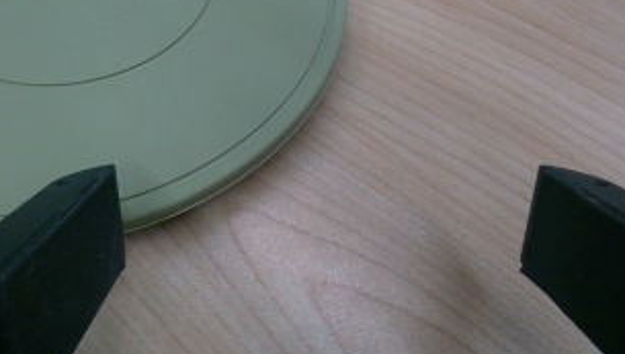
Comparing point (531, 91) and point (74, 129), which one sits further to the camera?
point (531, 91)

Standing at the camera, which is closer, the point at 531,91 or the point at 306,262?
the point at 306,262

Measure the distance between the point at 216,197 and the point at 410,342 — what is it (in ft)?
0.196

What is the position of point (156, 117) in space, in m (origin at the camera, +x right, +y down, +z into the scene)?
(-0.041, -0.016, 0.113)

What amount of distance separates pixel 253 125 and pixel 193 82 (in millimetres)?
19

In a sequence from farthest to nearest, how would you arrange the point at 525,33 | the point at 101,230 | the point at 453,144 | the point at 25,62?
the point at 525,33 > the point at 453,144 > the point at 25,62 > the point at 101,230

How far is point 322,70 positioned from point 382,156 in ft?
0.098

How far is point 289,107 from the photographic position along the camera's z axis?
11.8cm

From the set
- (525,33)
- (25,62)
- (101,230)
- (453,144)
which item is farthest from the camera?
(525,33)

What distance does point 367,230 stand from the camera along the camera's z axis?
11.9 centimetres

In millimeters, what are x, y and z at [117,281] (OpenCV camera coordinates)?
(-47, 25, 105)

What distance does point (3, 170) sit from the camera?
0.288 feet

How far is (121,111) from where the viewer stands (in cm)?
10.0

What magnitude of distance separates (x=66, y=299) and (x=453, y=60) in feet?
0.423

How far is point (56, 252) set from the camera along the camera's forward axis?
62mm

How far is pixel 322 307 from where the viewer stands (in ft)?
0.358

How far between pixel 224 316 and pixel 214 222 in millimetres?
23

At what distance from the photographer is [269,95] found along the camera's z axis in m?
0.119

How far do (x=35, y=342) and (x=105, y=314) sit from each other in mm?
44

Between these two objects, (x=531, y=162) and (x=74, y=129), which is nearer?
(x=74, y=129)

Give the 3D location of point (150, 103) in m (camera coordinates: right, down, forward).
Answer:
(-0.043, -0.020, 0.115)

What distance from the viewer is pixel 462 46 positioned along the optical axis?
149mm

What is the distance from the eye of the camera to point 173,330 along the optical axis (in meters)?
0.102
